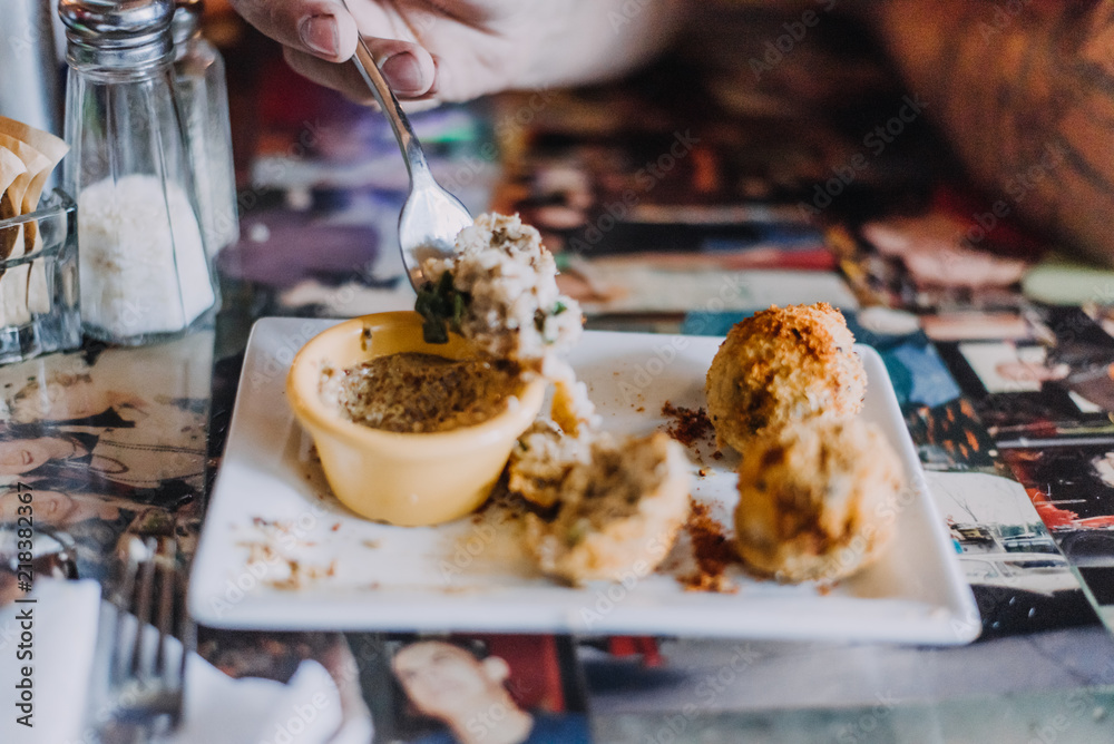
1. Report the depth value at the yellow ramekin at pixel (400, 457).
[A] 49.9 cm
[B] 21.3 cm
[C] 32.6 cm
C
2. For this image, determine the depth of the white square plate at pixel (485, 558).
[A] 16.1 cm
[B] 33.9 cm
B
3. Distance, the food on fork at pixel (508, 307) to the yellow ramekin at pixel (400, 457)?
[A] 4.9 cm
[B] 2.3 cm
[C] 1.1 cm
[D] 0.5 cm
A
